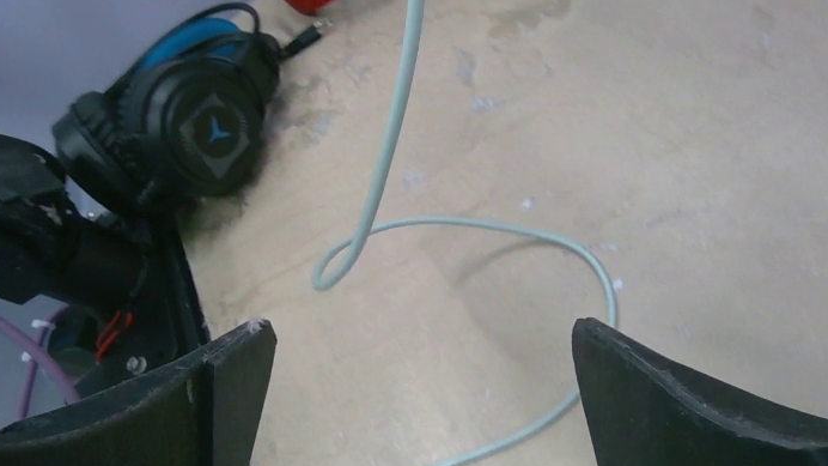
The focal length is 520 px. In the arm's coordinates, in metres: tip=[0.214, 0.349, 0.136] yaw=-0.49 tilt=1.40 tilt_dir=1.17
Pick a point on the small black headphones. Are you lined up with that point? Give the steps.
Small black headphones: at (158, 140)
Spot straight below the gripper: (538, 418)
Error right in the picture ≈ -0.217 m
Error up in the picture ≈ 0.186 m
Picture right, in the arm's axes = (cos(yaw), sin(yaw)) = (cos(-0.49), sin(-0.49)) = (0.882, -0.471)
Picture up, in the arm's axes = (-sin(yaw), cos(yaw)) = (0.471, 0.882)
Move = error right × picture right + error up × picture up = -0.217 × (0.882, -0.471) + 0.186 × (0.471, 0.882) = (-0.104, 0.266) m
Goal = tip + move = (0.214, 0.349) + (-0.104, 0.266) = (0.110, 0.615) m
Length of the move = √((-0.104)² + 0.266²) = 0.286 m
Lined up (within 0.02 m)? 0.286 ≥ 0.02, so no
